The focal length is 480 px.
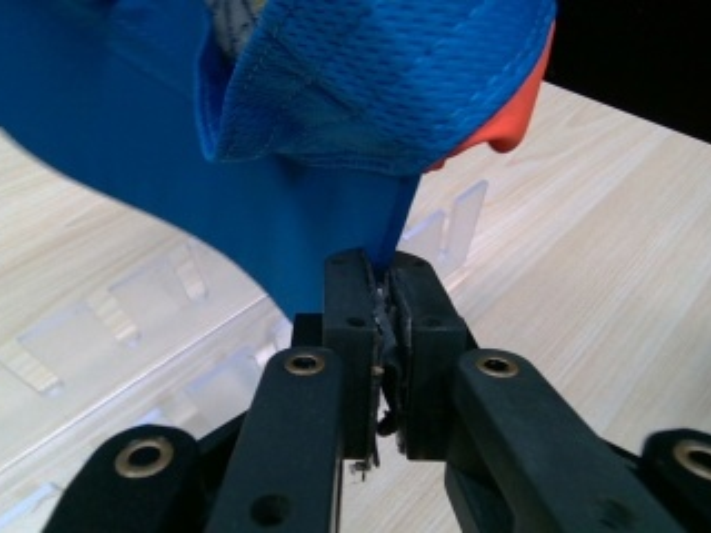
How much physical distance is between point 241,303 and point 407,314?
0.669ft

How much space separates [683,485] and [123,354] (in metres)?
0.227

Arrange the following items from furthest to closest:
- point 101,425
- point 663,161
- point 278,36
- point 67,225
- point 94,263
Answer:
1. point 663,161
2. point 67,225
3. point 94,263
4. point 101,425
5. point 278,36

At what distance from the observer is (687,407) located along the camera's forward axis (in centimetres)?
24.8

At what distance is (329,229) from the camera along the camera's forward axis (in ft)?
0.470

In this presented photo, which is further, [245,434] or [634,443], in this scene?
[634,443]

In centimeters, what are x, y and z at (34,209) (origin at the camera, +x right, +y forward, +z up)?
(-23.0, 33.4, 4.1)

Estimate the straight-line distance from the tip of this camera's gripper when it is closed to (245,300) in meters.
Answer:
0.177

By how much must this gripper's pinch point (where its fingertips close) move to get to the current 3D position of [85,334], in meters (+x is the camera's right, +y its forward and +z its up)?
(-0.122, 0.090, -0.022)

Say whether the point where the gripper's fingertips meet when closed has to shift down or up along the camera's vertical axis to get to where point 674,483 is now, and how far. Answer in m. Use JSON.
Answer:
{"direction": "down", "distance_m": 0.017}

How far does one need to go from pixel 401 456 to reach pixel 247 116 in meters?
0.182

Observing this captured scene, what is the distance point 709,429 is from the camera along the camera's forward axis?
0.240m

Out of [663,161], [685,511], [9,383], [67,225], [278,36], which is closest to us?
[685,511]

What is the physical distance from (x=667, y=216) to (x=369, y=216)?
31.7 cm

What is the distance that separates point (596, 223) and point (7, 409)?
35.7 centimetres

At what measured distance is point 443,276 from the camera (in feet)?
0.967

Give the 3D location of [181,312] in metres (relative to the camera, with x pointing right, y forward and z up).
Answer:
(-0.089, 0.241, -0.023)

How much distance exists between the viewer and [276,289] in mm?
181

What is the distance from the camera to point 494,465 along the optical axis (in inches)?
2.43

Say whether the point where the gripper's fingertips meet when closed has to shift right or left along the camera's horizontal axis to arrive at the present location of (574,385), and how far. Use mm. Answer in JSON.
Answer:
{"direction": "right", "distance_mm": 109}

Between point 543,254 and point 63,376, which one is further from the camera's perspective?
point 543,254

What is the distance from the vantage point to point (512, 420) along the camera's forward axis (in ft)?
0.203

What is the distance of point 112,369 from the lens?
0.744ft

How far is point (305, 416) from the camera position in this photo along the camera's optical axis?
0.202ft

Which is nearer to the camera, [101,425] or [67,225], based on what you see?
[101,425]

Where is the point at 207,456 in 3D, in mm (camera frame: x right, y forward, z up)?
(-20, 63, -25)

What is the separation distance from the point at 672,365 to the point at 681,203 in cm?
15.1
